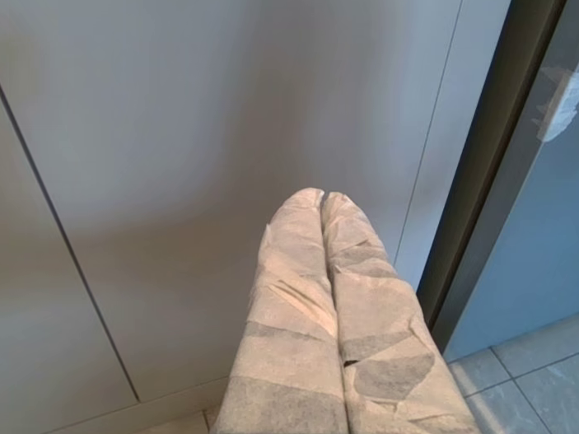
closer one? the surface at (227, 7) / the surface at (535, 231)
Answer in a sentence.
Between the surface at (227, 7) and the surface at (535, 231), the one that comes first in depth is the surface at (227, 7).
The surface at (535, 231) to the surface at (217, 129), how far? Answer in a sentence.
The Euclidean distance from the surface at (535, 231) to the surface at (217, 129) measures 0.524 m.
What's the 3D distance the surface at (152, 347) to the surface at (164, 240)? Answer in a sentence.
Measured in 3D, the distance from the surface at (152, 347) to the surface at (164, 240) is 0.228 m.
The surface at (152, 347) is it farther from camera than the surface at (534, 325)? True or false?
False
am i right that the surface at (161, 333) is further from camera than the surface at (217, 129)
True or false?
True
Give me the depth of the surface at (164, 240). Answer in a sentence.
The depth of the surface at (164, 240) is 0.633 m.
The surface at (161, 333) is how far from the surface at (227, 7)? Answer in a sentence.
Going straight from the surface at (227, 7) to the surface at (161, 333) covers 0.472 m.
